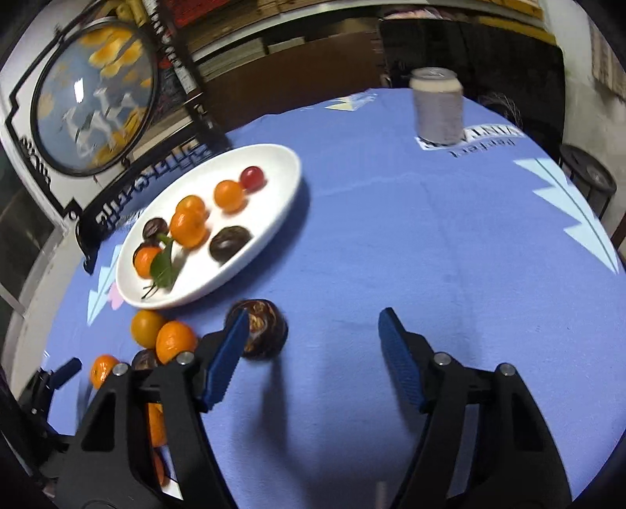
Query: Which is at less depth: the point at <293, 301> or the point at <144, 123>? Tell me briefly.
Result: Looks like the point at <293, 301>.
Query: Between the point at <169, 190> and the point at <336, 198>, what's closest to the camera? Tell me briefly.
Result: That's the point at <336, 198>.
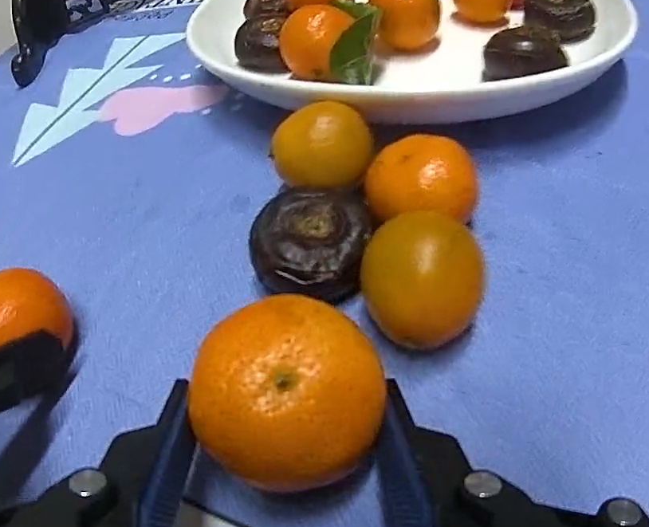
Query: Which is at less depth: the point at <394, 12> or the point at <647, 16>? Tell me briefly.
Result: Looks like the point at <394, 12>.
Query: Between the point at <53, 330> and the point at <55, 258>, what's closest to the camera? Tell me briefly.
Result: That's the point at <53, 330>.
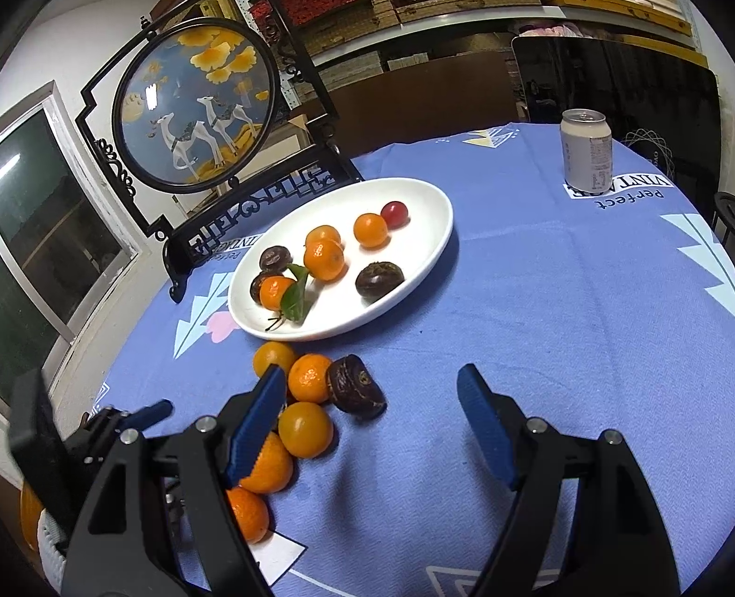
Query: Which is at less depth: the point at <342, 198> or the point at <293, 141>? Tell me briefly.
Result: Looks like the point at <342, 198>.
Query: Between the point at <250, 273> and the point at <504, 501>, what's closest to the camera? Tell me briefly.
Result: That's the point at <504, 501>.
